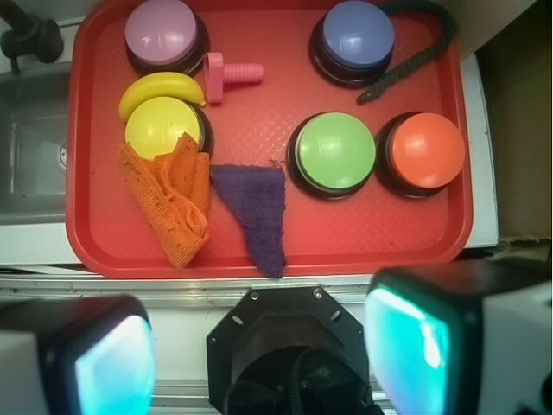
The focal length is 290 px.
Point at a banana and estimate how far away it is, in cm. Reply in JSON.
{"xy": [160, 89], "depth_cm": 26.4}
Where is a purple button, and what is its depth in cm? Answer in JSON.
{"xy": [352, 35], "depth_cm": 26.1}
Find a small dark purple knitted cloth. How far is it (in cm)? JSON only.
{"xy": [255, 207], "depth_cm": 27.4}
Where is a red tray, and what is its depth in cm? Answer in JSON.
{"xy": [380, 242], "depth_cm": 29.2}
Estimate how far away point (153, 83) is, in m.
0.261
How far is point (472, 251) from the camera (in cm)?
30.0
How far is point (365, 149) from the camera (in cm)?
25.8
